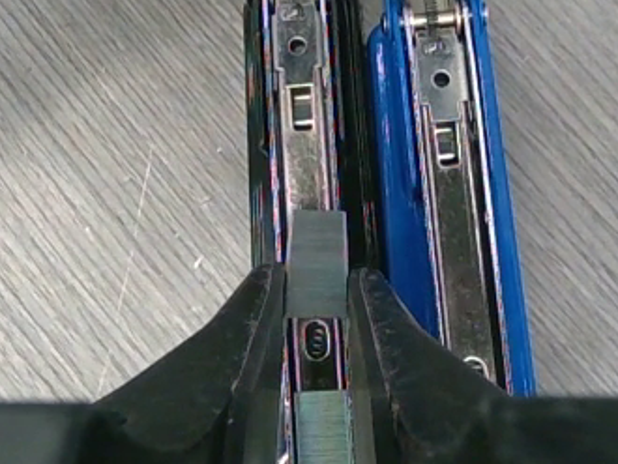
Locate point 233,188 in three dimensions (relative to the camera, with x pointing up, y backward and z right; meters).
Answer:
(0.012, -0.205, -0.021)

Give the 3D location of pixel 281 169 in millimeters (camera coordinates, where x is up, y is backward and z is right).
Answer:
(15, -177, -6)

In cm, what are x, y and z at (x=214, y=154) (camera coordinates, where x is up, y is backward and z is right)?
(2.2, -20.5, -2.6)

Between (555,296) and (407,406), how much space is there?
13.0 cm

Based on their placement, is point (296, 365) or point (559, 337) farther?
point (559, 337)

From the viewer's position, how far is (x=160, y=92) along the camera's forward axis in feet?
0.680

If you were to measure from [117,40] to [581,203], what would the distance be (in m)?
0.137

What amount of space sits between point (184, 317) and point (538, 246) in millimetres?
98

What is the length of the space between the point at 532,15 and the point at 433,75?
4.5cm

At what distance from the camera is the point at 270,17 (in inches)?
7.01

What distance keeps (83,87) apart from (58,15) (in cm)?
2.2

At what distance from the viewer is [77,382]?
0.681 feet

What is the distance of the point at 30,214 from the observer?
210 mm

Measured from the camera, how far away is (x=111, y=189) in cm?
20.8

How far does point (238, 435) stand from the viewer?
0.072 meters

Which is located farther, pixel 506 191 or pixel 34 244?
pixel 34 244

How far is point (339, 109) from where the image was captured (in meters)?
0.177

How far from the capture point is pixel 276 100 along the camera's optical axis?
0.583 ft

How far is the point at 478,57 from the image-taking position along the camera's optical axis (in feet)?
0.563
